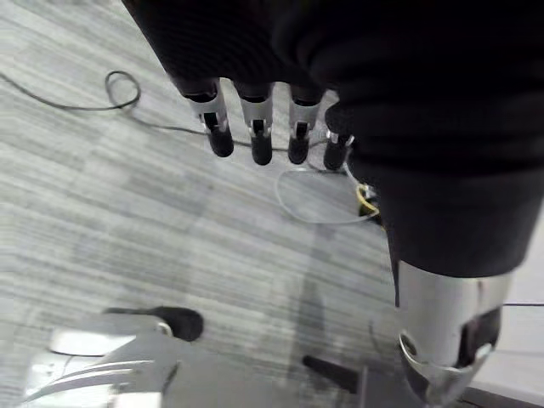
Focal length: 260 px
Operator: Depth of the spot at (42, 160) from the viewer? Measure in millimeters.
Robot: Looks like 518 millimeters.
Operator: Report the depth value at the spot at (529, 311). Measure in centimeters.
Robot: Around 62.2 centimeters.
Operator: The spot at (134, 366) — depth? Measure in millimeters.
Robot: Its depth is about 162 millimeters.
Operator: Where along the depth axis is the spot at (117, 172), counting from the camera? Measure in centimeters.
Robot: Its depth is about 57.2 centimeters.
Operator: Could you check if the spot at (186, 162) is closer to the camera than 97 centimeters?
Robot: Yes
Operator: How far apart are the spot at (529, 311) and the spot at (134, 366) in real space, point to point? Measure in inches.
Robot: Approximately 33.8 inches.
